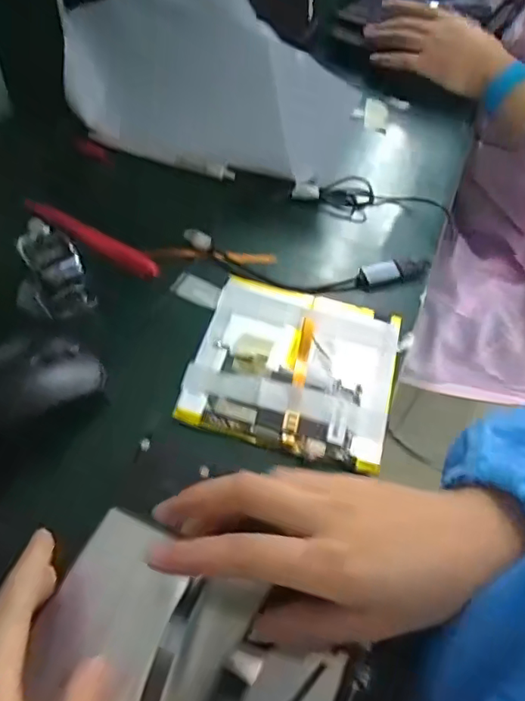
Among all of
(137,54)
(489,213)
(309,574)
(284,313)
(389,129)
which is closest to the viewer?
(309,574)

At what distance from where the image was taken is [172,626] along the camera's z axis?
0.221 m

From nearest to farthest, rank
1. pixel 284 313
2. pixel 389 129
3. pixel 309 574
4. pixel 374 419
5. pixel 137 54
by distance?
pixel 309 574
pixel 374 419
pixel 284 313
pixel 137 54
pixel 389 129

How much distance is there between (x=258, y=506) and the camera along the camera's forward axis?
23.0 cm

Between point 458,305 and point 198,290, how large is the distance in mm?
425

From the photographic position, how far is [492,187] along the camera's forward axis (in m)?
0.683

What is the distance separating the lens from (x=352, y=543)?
0.217 metres

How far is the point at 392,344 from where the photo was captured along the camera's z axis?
37.6 centimetres

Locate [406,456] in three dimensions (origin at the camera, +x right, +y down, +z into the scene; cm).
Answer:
(31.0, 22.7, 115.5)

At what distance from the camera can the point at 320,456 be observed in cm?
31.8

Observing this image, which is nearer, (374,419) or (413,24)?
(374,419)

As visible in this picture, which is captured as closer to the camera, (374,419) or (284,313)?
(374,419)

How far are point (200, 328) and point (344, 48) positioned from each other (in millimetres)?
417

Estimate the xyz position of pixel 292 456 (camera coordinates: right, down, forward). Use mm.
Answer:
(18, 63, 319)

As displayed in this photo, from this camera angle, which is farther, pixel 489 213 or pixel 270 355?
pixel 489 213

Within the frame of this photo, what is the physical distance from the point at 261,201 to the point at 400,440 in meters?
0.830

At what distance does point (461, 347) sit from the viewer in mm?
739

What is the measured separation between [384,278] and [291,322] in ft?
0.285

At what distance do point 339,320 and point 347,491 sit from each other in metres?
0.168

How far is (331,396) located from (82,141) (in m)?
0.324

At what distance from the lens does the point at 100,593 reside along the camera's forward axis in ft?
0.781

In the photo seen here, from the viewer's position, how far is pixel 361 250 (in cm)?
44.3

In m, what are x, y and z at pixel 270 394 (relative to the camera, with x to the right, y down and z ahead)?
(0.005, 0.027, 0.338)
